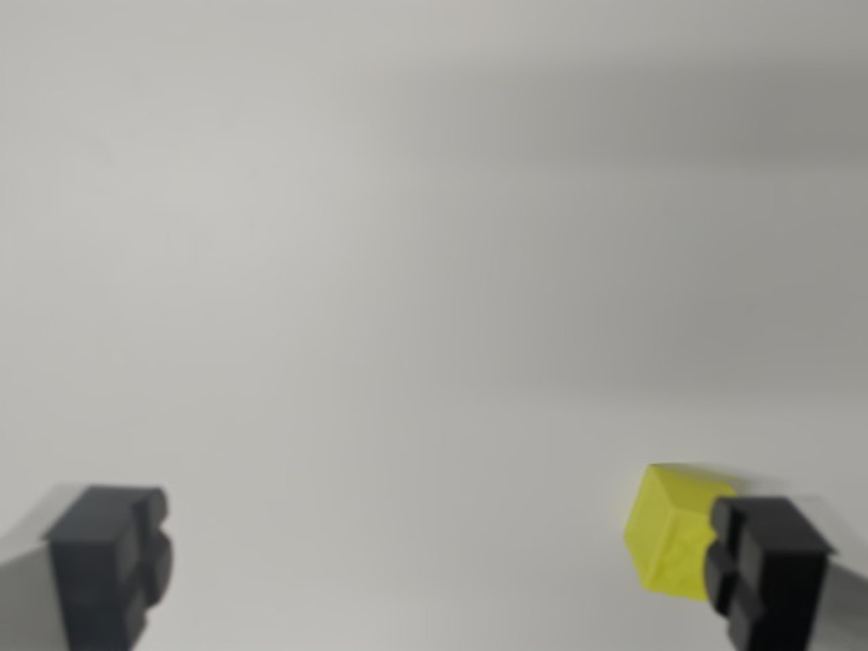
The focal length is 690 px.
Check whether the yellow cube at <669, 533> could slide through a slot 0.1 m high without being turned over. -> yes
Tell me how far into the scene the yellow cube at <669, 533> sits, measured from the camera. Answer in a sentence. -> The estimated depth of the yellow cube at <669, 533> from the camera is 0.390 m.
